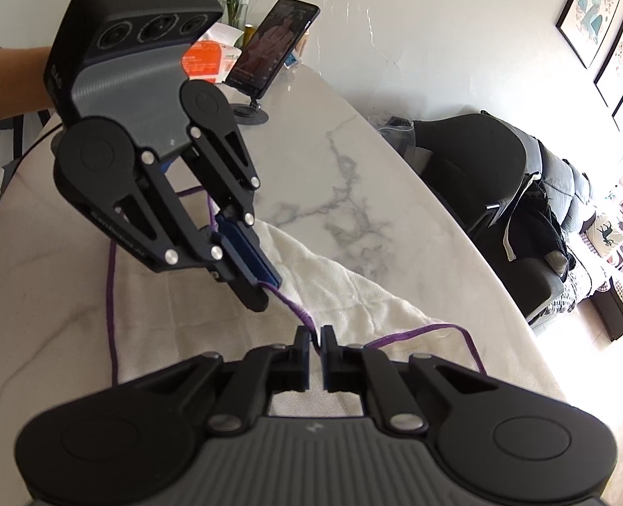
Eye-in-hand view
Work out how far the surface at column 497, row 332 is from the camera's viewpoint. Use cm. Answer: 29.2 cm
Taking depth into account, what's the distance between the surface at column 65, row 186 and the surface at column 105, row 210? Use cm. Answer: 2.2 cm
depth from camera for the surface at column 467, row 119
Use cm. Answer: 100.2 cm
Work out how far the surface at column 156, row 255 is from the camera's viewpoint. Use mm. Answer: 126 mm
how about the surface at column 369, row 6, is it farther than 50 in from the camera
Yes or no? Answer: no
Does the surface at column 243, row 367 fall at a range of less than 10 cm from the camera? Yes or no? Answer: yes
